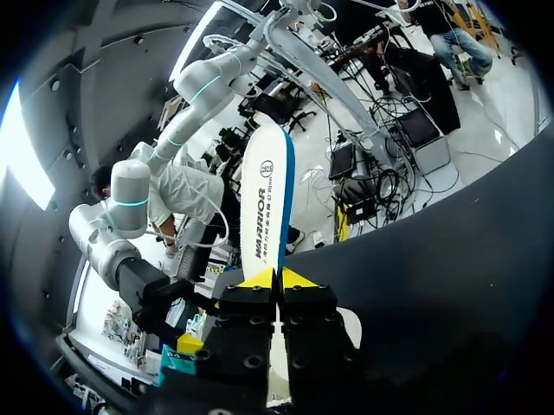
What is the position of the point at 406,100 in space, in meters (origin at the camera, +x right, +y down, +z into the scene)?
(0.825, -0.664, 0.828)

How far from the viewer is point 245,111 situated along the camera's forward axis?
208.61 inches

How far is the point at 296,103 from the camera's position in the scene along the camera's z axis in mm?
3539

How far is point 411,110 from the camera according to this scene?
78.8 centimetres

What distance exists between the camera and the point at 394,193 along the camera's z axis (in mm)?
927

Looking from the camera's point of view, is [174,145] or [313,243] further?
[313,243]

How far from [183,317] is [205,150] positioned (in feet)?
14.89

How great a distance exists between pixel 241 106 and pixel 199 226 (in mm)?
5466

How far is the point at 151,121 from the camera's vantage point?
3.69 meters

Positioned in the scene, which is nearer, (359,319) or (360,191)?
(359,319)

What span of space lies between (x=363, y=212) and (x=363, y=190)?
138 millimetres

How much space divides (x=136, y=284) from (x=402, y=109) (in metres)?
1.44

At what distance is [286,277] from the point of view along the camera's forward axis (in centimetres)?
10.1

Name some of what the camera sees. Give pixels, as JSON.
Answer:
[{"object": "insole", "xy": [264, 194]}]

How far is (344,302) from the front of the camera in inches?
9.73

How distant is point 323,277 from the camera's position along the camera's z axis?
306 millimetres

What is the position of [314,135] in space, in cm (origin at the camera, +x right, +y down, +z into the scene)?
(51.7, -97.8, 247.1)
